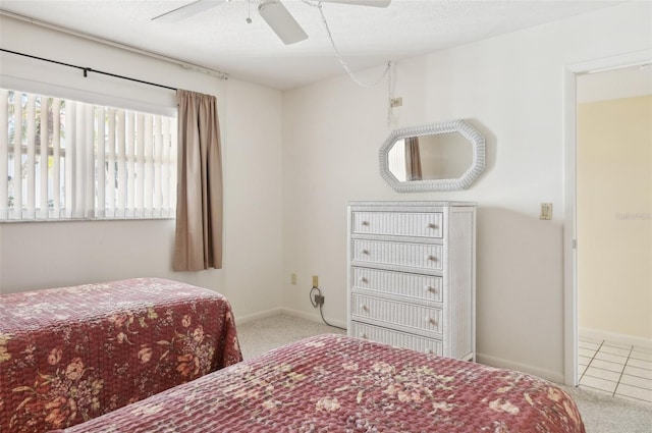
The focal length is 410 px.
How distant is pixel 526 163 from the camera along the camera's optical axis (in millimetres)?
2805

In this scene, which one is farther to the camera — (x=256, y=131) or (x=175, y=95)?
(x=256, y=131)

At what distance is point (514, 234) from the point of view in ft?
9.40

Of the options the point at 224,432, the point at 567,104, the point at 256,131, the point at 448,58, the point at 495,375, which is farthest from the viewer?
the point at 256,131

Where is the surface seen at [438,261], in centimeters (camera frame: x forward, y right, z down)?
(264, 73, 29)

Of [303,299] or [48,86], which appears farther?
[303,299]

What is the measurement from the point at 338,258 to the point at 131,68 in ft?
7.85

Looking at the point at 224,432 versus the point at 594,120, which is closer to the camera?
the point at 224,432

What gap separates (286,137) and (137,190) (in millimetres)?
1666

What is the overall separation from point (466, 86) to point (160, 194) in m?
2.60

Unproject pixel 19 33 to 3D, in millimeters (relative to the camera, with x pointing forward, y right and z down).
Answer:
(2697, -2021, -1210)

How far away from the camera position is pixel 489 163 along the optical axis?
297 cm

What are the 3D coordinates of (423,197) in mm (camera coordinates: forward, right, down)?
(3307, 787, -157)

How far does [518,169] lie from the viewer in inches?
112

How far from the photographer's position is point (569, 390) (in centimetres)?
257

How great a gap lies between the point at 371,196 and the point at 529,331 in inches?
63.9

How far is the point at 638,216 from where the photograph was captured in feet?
11.5

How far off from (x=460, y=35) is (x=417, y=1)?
65 centimetres

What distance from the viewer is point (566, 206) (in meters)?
2.63

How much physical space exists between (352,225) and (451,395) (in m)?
2.12

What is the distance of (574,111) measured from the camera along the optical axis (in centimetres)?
266

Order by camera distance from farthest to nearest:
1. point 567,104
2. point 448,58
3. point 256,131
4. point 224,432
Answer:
point 256,131 > point 448,58 > point 567,104 > point 224,432

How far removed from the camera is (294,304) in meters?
4.30
